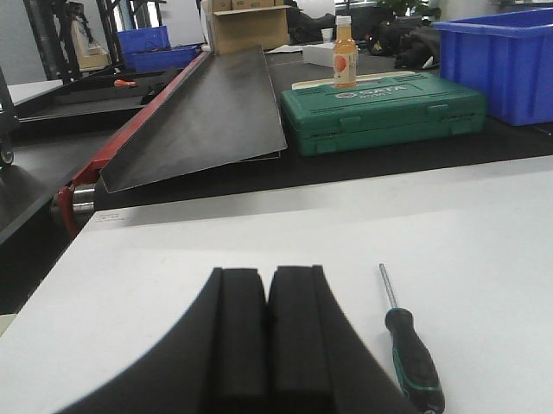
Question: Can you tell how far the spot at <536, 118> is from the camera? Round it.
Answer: around 78 cm

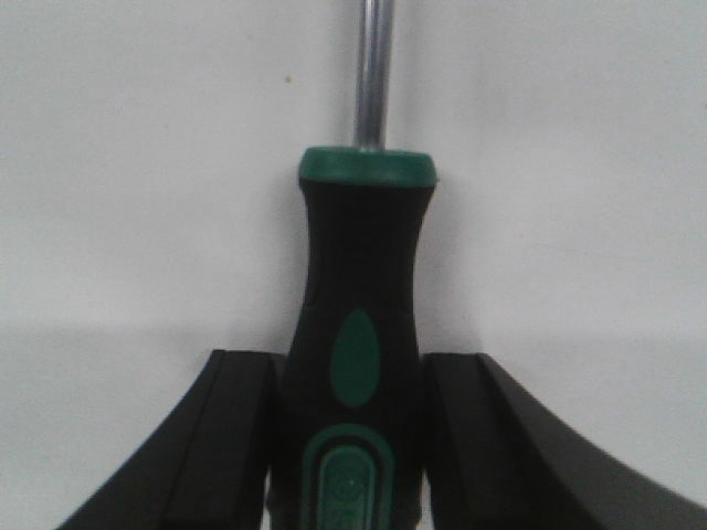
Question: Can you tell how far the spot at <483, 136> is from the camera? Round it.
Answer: around 12 cm

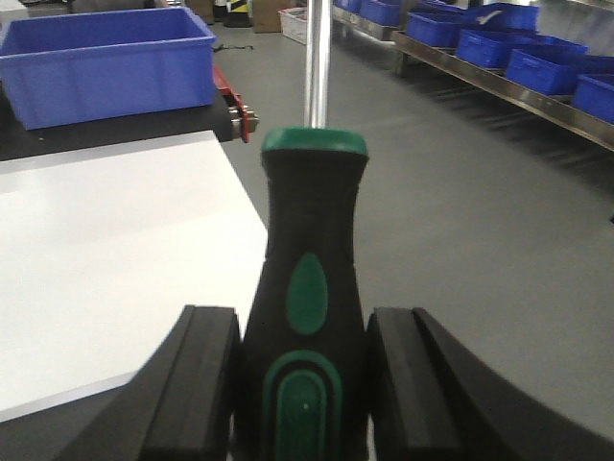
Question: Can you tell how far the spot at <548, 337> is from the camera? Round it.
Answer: around 157 cm

